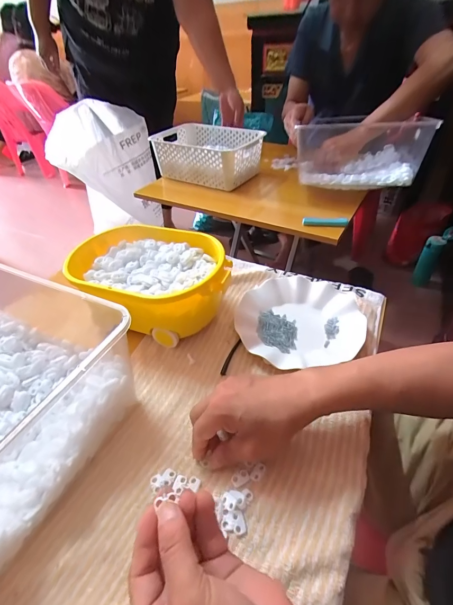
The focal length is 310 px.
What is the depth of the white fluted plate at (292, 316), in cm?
46.2
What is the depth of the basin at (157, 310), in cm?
47.5
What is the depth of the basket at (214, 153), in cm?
92.8
